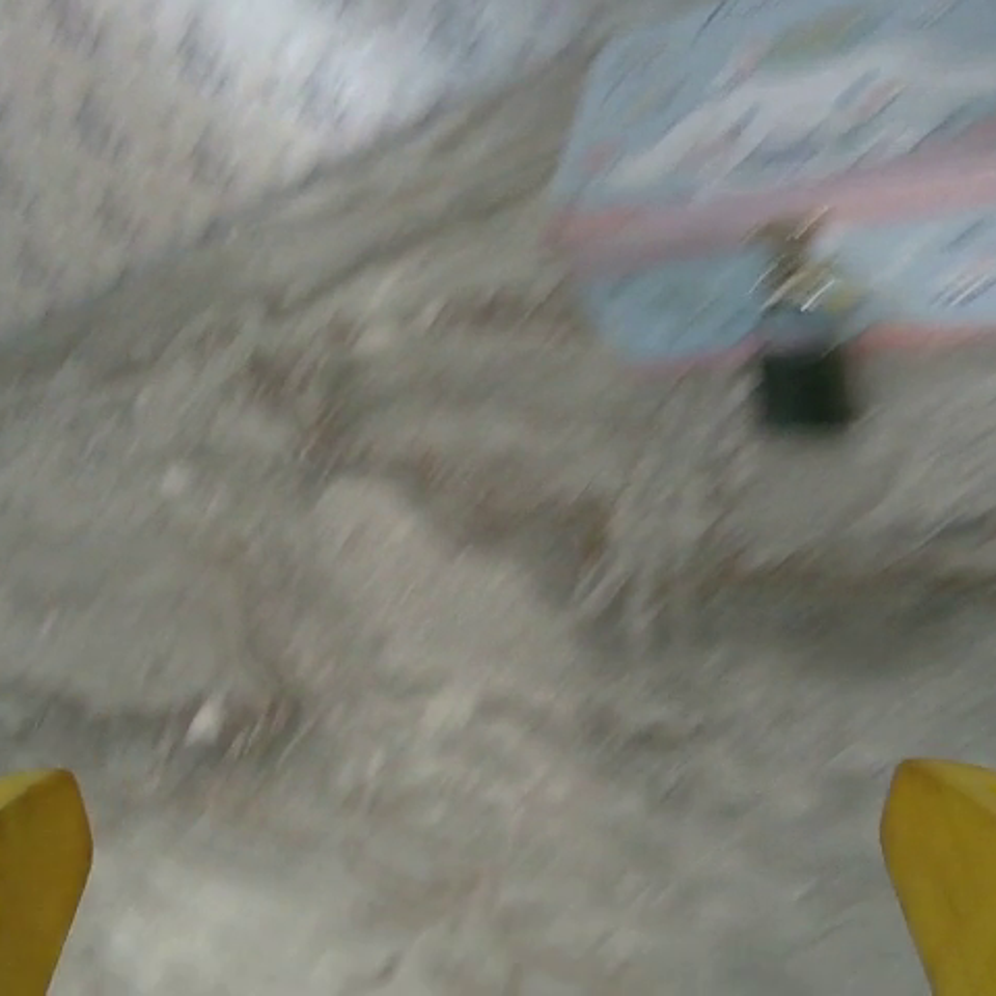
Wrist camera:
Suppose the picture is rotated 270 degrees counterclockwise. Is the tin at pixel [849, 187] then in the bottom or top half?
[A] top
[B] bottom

B

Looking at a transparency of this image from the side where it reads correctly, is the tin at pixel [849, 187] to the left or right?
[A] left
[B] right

B

